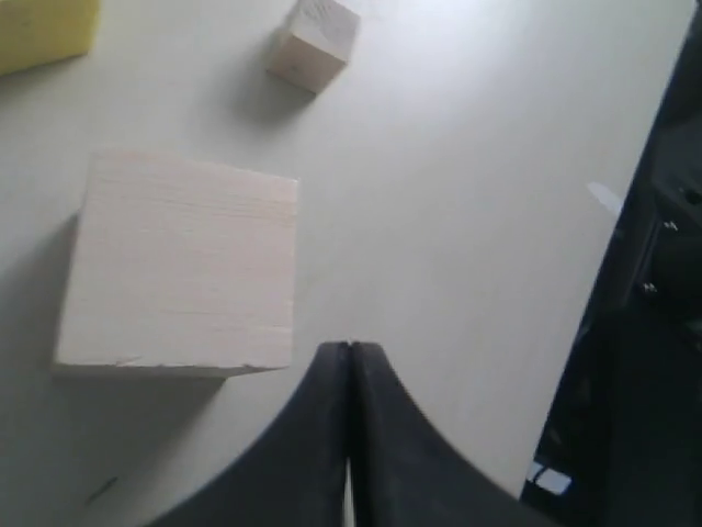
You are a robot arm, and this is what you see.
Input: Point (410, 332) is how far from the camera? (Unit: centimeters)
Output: Approx. 33.6 centimeters.
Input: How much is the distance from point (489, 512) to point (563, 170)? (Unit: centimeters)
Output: Approx. 43.6 centimeters.
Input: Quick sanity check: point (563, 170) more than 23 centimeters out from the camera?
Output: Yep.
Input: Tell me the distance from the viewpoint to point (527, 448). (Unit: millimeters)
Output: Approx. 355 millimeters.
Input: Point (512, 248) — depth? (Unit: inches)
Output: Approx. 15.8 inches.
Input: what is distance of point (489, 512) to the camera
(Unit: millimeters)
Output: Approx. 61 millimeters.
